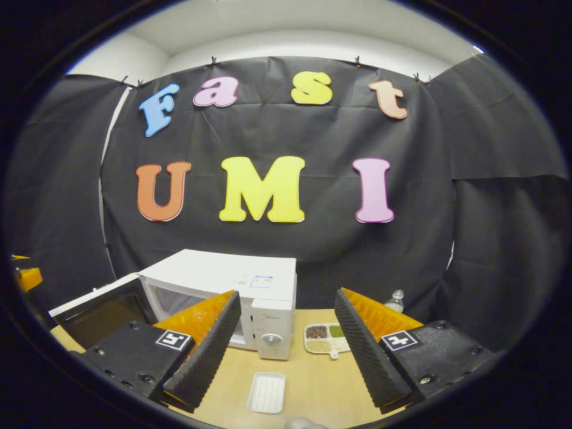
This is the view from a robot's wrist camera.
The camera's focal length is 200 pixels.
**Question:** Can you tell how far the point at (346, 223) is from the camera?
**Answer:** 72.8 centimetres.

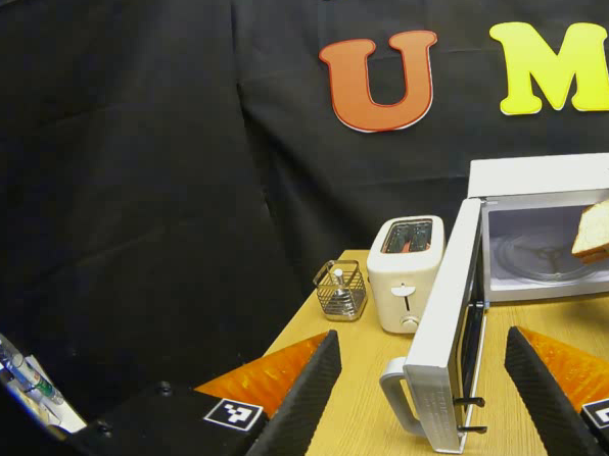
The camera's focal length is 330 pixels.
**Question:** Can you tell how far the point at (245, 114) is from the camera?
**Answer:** 86.9 centimetres.

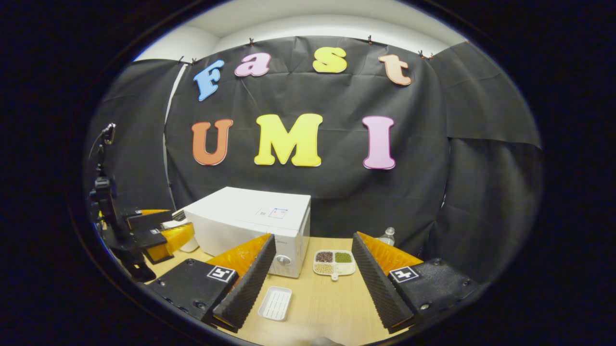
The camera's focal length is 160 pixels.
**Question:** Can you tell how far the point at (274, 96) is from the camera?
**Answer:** 71.1 centimetres.

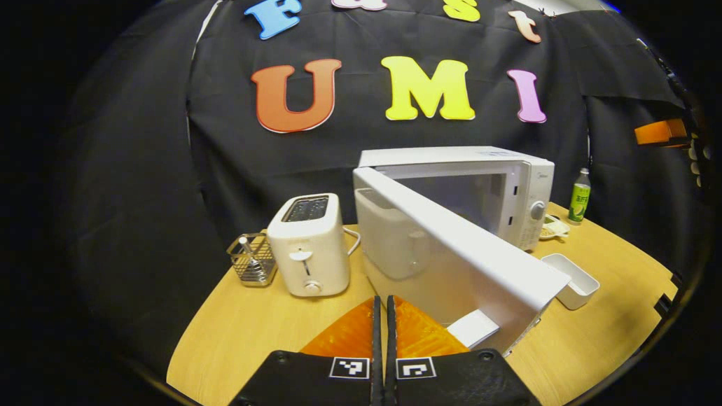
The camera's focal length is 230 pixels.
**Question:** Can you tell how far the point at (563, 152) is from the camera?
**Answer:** 64.6 centimetres.

